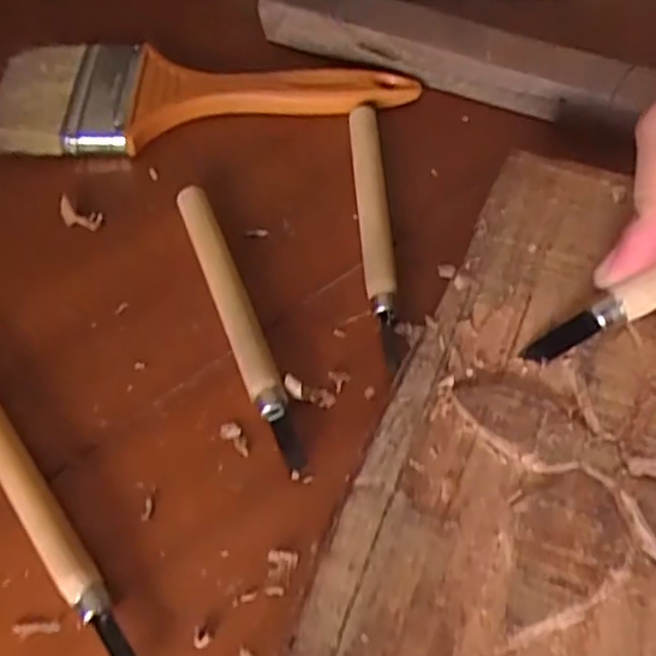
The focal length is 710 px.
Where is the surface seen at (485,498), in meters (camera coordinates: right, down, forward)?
(0.040, 0.043, 0.180)

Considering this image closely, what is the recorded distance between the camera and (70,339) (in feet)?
0.845

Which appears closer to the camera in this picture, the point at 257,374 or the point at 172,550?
the point at 172,550

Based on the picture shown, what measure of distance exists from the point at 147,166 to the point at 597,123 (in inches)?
7.55

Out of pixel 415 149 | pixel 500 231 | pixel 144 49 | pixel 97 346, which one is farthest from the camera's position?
pixel 144 49

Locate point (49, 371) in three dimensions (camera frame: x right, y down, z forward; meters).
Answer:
(-0.098, 0.015, 0.249)

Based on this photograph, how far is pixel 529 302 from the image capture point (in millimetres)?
212

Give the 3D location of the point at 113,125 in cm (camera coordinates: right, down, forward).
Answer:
(-9.3, -8.8, 30.7)

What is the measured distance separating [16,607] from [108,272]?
0.124 meters

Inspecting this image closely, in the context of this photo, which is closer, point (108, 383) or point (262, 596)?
point (262, 596)

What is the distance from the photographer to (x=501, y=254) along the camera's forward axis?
0.224 meters

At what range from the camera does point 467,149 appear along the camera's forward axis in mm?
311

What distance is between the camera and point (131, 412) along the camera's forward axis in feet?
0.790

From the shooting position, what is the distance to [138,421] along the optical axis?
23.9 cm

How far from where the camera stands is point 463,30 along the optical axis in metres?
0.317

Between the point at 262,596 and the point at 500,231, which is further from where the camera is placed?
the point at 500,231

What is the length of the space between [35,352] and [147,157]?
0.103 meters

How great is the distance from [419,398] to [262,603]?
2.92 inches

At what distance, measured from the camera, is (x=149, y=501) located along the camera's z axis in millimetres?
220

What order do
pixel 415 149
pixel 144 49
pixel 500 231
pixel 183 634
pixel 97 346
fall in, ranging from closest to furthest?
pixel 183 634
pixel 500 231
pixel 97 346
pixel 415 149
pixel 144 49

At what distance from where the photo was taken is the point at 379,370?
0.247 meters

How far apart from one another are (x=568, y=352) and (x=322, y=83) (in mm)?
181

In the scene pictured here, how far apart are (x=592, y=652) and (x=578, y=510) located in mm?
32
